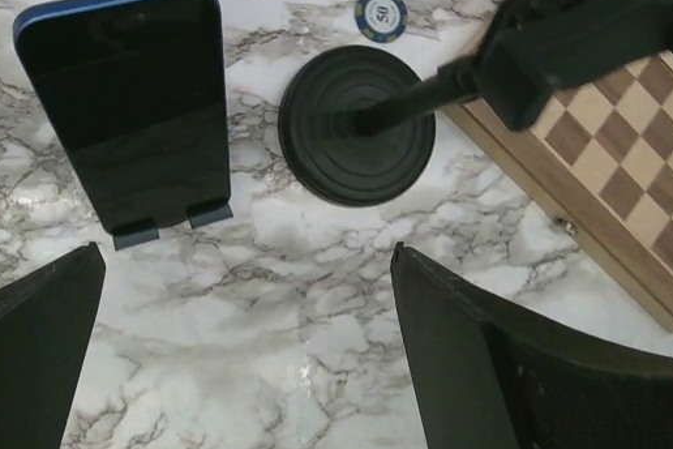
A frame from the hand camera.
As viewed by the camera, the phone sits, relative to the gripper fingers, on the left.
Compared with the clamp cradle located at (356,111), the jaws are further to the left in the image.
